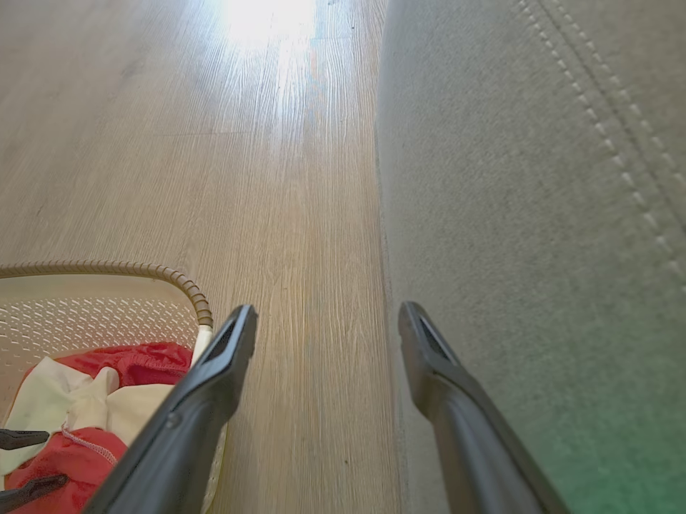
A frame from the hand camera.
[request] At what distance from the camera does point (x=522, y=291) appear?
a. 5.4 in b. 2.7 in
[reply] a.
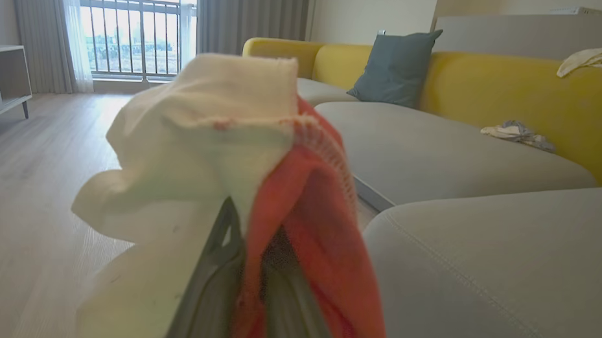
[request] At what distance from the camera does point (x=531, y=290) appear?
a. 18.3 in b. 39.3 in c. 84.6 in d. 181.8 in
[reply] a.
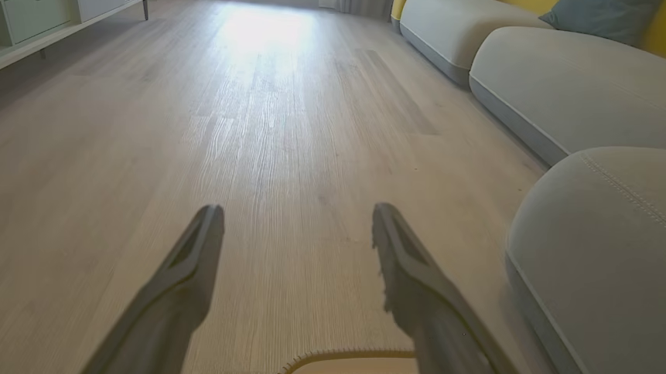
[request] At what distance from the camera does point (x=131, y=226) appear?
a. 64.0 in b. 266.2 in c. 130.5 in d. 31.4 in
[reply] d.
